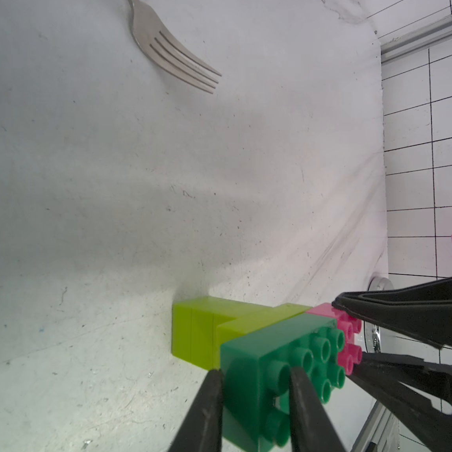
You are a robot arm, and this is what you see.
[request] What lateral and vertical jog brings the TCP onto the line toward the dark green lego brick at <304, 341>?
[reply] 0.022 m to the right; 0.001 m up.
[request] What advance is still needed to bring the fingertips level with the silver fork?
[reply] 0.132 m.
[request] How far away does the dark green lego brick at <304, 341> sit from the point where this was shot?
[reply] 0.108 m.
[request] For the tool to point directly at the silver fork, does it move up or down in the camera picture?
[reply] Up.
[request] Horizontal alignment with the silver fork requires moving which way, left or right?
[reply] Left.
